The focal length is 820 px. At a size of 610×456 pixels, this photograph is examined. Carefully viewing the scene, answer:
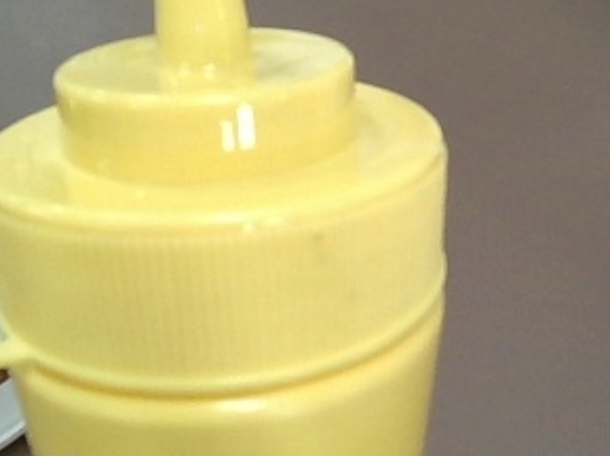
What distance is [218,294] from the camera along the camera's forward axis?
0.08 metres

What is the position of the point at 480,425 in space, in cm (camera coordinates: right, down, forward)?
(7.8, 8.8, 36.2)

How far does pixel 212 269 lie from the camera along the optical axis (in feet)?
0.27

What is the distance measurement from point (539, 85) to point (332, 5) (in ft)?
0.51

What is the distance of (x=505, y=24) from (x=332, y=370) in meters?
0.48

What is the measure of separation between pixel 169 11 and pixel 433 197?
0.04 meters

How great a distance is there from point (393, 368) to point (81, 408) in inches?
1.39

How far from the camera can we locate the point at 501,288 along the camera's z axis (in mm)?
404

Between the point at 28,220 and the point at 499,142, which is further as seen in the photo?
the point at 499,142

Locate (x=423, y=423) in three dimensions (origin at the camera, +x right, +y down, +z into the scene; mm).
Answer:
(15, 26, 106)

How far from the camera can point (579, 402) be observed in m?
0.36

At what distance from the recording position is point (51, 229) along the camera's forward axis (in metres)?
0.08

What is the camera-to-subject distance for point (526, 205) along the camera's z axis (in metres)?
0.43

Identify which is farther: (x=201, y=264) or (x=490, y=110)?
(x=490, y=110)

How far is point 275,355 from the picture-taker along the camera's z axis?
0.09 meters

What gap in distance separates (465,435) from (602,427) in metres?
0.06

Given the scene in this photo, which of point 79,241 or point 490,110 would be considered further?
point 490,110

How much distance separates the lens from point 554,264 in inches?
16.09

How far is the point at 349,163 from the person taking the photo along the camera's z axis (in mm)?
90

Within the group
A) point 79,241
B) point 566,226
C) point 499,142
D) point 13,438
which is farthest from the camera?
point 499,142

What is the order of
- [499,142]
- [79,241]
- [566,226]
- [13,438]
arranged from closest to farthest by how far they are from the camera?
[79,241], [13,438], [566,226], [499,142]

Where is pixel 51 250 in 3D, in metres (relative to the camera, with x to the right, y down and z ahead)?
(-0.026, 0.002, 0.084)
